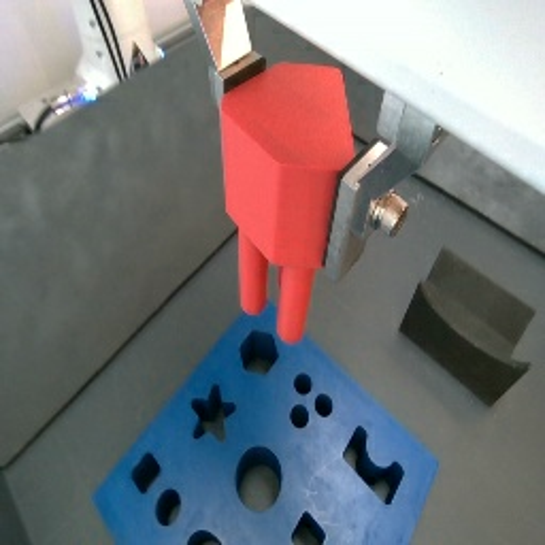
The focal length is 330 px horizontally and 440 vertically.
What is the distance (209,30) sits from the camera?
12.5 centimetres

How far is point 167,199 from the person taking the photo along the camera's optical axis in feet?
1.49

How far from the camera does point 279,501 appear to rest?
0.30 m

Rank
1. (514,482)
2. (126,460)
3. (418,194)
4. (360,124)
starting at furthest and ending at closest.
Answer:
1. (360,124)
2. (418,194)
3. (514,482)
4. (126,460)

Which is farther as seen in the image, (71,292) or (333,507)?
(71,292)

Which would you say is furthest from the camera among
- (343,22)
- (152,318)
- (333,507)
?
(152,318)

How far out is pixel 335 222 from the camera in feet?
0.43

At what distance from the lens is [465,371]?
38.8 centimetres

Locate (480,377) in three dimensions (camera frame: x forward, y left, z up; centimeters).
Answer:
(37.6, -24.4, -8.8)

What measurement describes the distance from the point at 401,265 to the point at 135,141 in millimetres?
390

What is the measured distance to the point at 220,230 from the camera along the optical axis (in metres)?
0.50

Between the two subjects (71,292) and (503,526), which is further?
(71,292)

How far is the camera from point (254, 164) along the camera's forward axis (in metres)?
0.13

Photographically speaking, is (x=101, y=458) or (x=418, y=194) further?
(x=418, y=194)

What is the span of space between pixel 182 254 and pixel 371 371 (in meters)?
0.28

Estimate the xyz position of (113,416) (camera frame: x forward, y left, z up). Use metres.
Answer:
(0.386, 0.177, -0.124)

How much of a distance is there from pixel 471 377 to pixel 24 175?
0.53 m

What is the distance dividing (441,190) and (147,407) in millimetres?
512

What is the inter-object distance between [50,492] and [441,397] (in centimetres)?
44.3

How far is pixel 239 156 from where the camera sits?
0.452 ft

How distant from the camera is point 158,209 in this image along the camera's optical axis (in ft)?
1.47

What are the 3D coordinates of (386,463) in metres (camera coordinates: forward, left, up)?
(0.311, -0.113, -0.133)

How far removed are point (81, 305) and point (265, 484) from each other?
263mm
